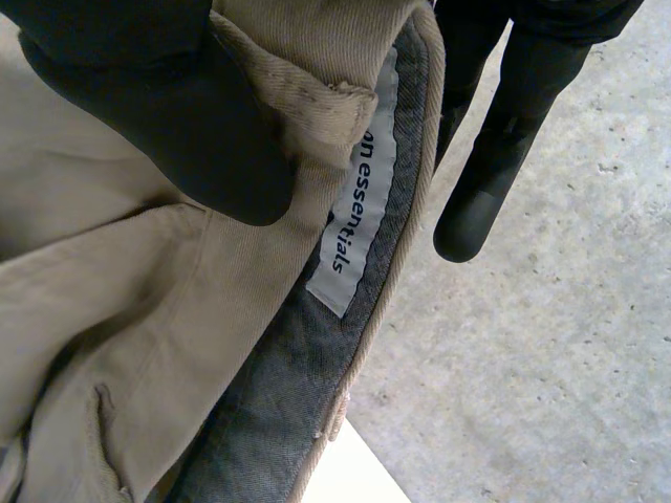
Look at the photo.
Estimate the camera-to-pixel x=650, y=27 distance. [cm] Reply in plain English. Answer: About 59.8 cm.
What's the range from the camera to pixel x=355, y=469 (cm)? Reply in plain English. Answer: It's 60.5 cm away.
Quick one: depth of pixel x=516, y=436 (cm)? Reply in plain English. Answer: About 61.1 cm.
